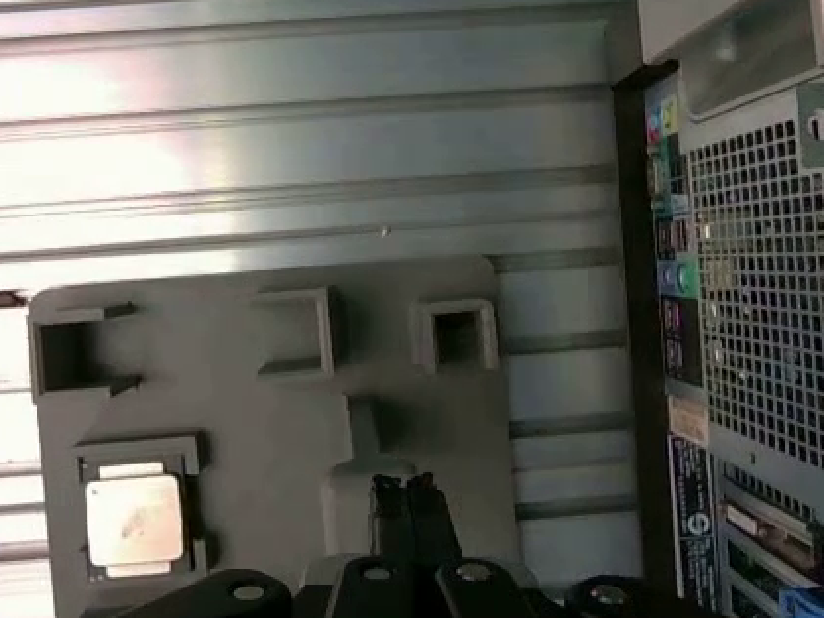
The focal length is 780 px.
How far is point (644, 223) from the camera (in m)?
0.355
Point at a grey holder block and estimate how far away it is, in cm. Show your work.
Location: (453, 331)
Edge pixels: (414, 338), (497, 333)
Size in the image = √((497 − 414)² + (338 − 333)²) = 83 px
Real size ≈ 3.5 cm
Distance from the camera = focal length × real size ÷ size in the image = 780 × 3.5 ÷ 83 = 32.9 cm
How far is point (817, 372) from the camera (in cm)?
23.9
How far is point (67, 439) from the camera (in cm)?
36.1
